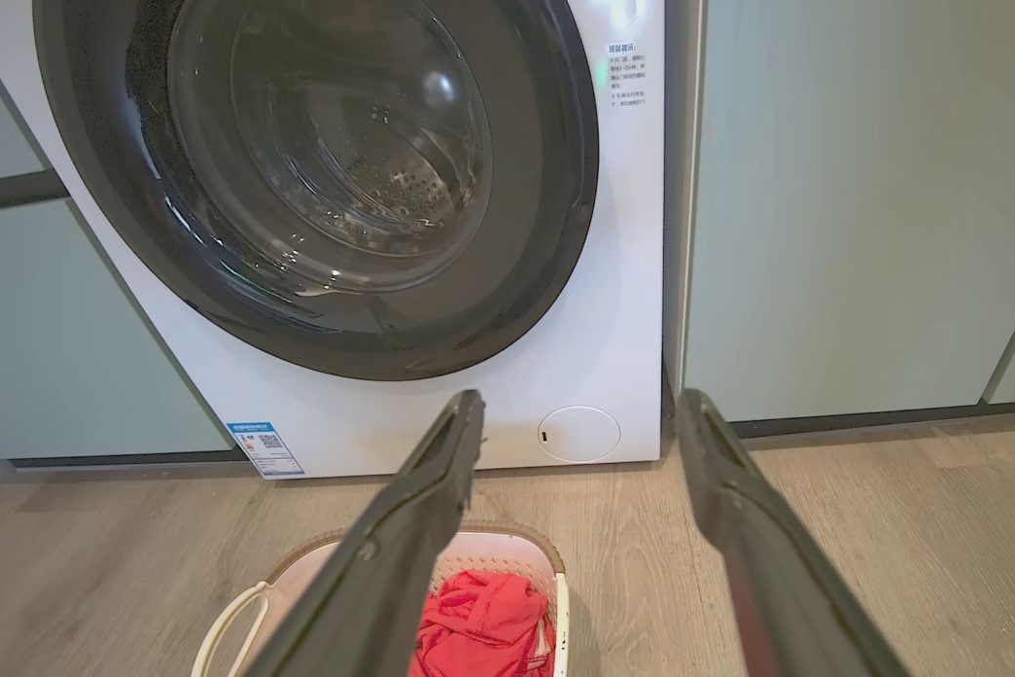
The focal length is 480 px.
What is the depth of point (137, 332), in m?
0.571
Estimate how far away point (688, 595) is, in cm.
54.7
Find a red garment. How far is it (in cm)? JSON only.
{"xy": [483, 617], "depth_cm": 45.6}
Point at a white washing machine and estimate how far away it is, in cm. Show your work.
Location: (354, 150)
Edge pixels: (90, 227), (661, 227)
Size in pixels = 661 - 90 = 571 px
Real size ≈ 59.5 cm
Distance = focal length × real size / size in pixels = 480 × 59.5 / 571 = 50.0 cm
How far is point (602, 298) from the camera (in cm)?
52.4
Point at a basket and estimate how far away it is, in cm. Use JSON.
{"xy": [492, 547], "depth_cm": 48.1}
